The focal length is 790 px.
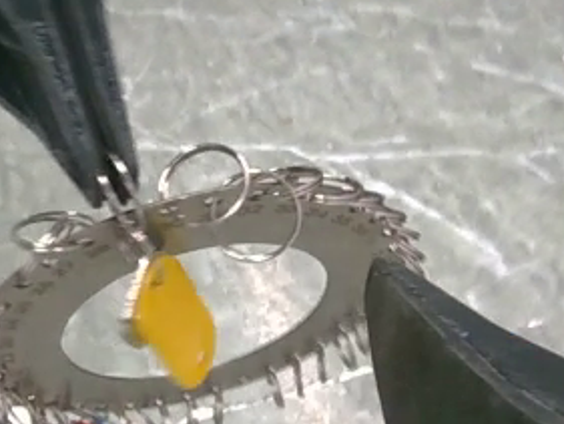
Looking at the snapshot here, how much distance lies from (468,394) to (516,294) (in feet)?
1.301

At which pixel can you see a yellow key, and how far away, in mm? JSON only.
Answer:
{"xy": [175, 322], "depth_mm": 201}

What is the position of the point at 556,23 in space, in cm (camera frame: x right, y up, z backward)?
(20.1, 14.0, -60.0)

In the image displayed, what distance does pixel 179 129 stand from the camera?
0.546 metres

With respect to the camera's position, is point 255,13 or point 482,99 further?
point 255,13

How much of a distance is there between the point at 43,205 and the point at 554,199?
1.076 feet

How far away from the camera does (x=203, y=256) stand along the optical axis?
1.609 feet

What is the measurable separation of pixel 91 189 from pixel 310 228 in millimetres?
56

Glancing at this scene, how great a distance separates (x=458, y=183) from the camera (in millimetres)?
520

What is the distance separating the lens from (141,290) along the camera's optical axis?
0.626ft

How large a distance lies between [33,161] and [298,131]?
0.184 meters

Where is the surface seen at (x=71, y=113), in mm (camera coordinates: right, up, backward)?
(-48, 22, -175)

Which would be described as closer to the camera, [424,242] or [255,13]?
[424,242]

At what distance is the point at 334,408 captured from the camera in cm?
43.9

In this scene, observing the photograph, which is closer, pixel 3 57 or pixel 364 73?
pixel 3 57

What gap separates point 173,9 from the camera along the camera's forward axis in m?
0.615

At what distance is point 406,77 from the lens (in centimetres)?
57.1

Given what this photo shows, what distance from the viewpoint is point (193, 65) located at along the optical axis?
0.580 meters
